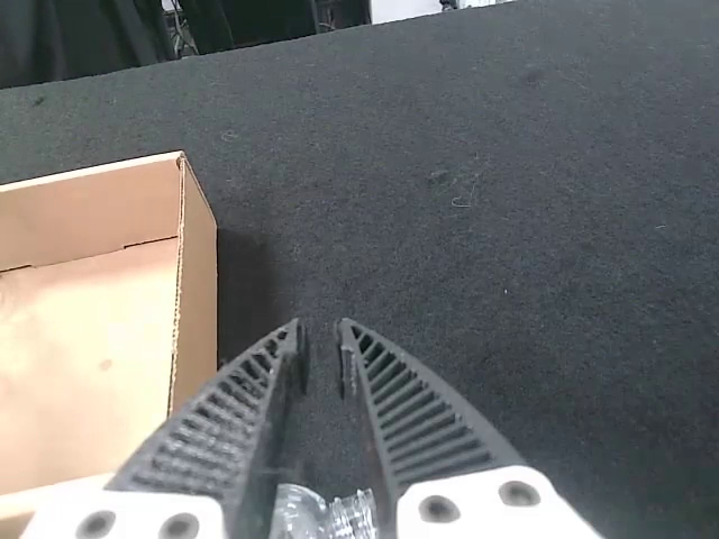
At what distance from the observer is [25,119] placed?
34.7 cm

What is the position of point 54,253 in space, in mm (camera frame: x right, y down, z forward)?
(-147, -5, 252)

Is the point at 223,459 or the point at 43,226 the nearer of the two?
the point at 223,459

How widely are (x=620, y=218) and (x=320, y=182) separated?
0.493ft

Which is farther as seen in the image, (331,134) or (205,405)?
(331,134)

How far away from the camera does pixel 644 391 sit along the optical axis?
0.192 metres

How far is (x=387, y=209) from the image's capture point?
260 mm

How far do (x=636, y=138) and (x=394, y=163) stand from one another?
0.128 meters

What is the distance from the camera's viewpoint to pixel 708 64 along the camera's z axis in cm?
30.0

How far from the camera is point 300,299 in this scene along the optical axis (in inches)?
9.18

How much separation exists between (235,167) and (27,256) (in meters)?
0.113

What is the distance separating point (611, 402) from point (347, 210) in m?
0.146

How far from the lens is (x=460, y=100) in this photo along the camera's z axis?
0.303m

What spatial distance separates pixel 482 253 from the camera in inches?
9.39

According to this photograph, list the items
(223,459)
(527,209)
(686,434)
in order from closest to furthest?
(223,459), (686,434), (527,209)

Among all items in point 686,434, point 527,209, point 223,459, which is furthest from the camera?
point 527,209

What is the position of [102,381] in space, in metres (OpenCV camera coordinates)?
(-0.105, 0.050, 0.215)

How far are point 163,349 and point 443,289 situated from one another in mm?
126

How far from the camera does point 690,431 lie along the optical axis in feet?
0.597

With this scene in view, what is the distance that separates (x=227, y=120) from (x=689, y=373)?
0.274 meters

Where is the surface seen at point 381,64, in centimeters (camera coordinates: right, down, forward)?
(1.9, -13.0, 33.3)

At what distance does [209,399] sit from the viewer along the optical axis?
0.100m
